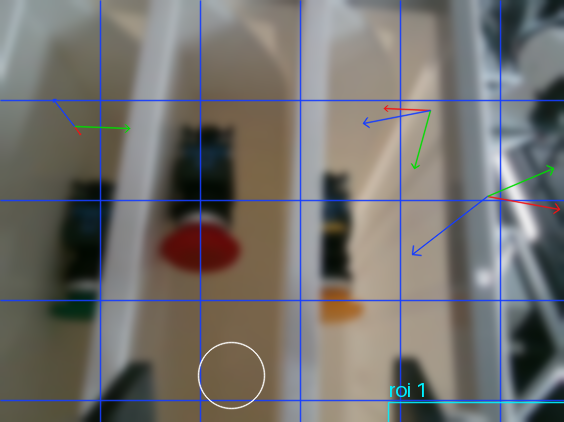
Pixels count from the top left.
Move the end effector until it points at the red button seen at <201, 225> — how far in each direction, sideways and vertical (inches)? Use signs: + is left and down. (1.6, -1.6)
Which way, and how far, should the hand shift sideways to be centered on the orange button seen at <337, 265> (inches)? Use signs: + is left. -1.0
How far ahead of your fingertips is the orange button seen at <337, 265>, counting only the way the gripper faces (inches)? 3.5
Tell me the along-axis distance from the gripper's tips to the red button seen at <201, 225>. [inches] 3.1
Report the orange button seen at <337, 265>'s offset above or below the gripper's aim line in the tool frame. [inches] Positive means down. -0.7
